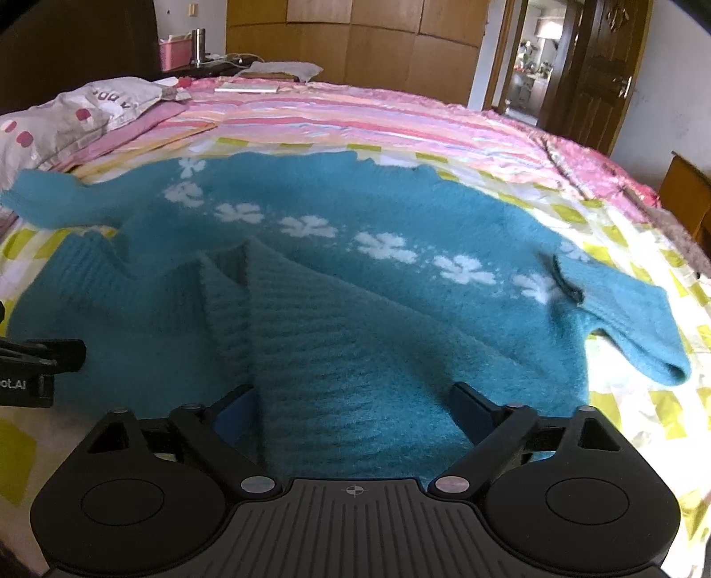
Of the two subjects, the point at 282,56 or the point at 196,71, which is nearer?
the point at 196,71

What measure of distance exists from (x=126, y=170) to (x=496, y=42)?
2.665 meters

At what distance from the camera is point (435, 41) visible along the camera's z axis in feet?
5.046

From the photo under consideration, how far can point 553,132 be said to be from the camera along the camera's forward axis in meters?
2.601

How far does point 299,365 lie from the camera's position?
0.500 ft

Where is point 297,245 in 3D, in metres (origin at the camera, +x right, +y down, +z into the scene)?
(-0.050, -0.051, 0.272)

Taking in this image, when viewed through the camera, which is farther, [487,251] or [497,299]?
[487,251]

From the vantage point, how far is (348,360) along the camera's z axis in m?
0.157

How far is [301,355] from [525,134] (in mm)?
1045

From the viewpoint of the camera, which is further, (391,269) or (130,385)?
(391,269)

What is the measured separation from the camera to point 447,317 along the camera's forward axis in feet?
0.770

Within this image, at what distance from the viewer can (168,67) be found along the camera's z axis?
3.256 ft

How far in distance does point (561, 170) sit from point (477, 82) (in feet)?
5.706

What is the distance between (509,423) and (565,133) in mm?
3258

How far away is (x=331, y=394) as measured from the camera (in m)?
0.148

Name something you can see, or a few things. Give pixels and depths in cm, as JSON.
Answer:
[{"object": "folded sleeve", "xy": [631, 320], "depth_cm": 22.1}, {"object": "striped quilt", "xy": [356, 120], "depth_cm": 63.3}]

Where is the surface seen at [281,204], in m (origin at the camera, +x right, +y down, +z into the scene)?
(-0.076, -0.102, 0.316)

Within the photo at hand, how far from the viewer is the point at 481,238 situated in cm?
31.1
